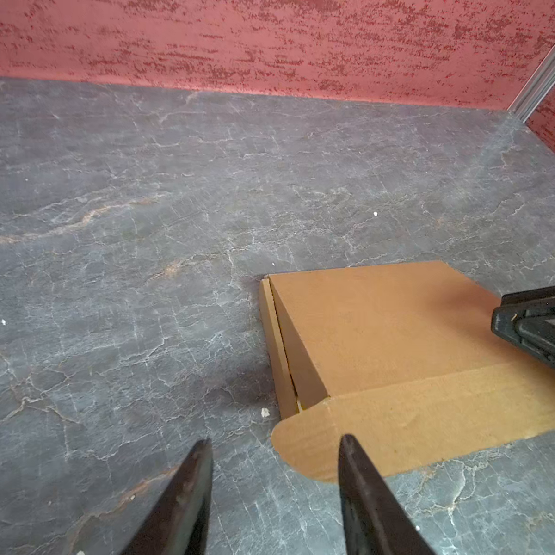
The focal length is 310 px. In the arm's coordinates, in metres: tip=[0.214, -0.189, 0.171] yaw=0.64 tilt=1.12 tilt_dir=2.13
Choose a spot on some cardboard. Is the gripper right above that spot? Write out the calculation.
Cardboard: at (394, 366)
Where the gripper would land: (236, 498)
Error right in the picture ≈ 0.086 m
Error up in the picture ≈ 0.056 m
Picture right, in the arm's axes = (cos(yaw), sin(yaw)) = (cos(0.64), sin(0.64)) = (0.802, 0.597)
Picture up, in the arm's axes = (-sin(yaw), cos(yaw)) = (-0.597, 0.802)
Move = error right * picture right + error up * picture up = 0.086 * (0.802, 0.597) + 0.056 * (-0.597, 0.802) = (0.036, 0.096) m
Goal = tip + move = (0.214, -0.189) + (0.036, 0.096) = (0.250, -0.093) m
Distance to move = sqrt(0.036^2 + 0.096^2) = 0.103 m
Lined up (within 0.02 m)? 0.103 >= 0.02, so no
